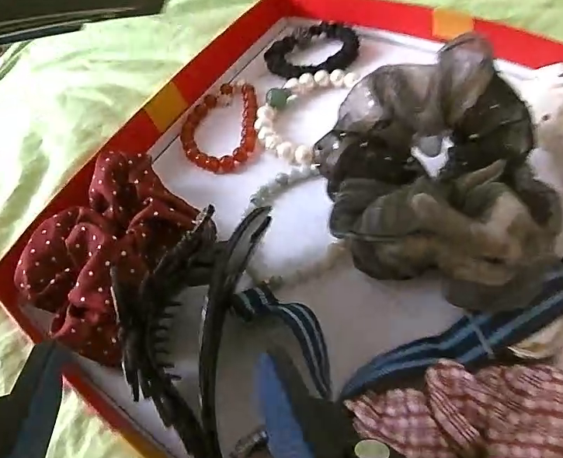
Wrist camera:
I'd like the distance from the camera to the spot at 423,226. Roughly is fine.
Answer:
15 cm
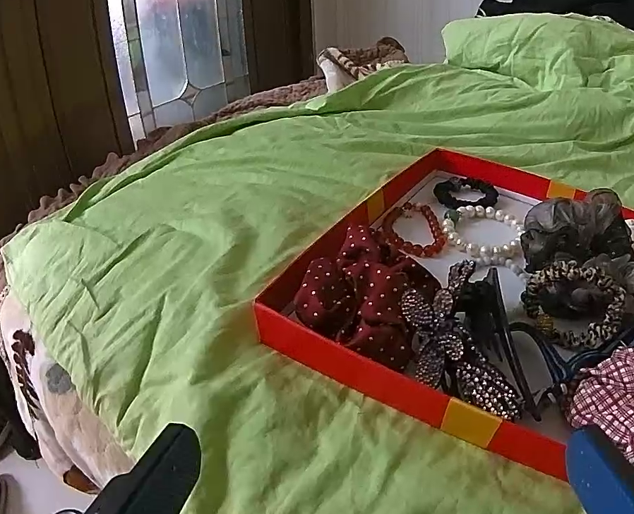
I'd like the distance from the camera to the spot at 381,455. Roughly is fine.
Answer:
18 cm
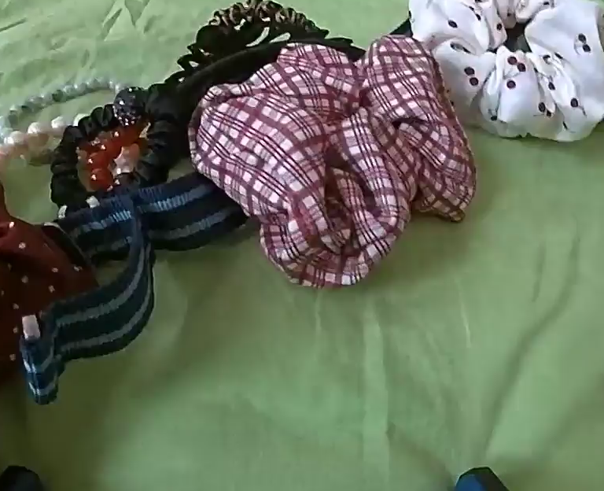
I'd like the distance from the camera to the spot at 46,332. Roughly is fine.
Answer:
8 cm
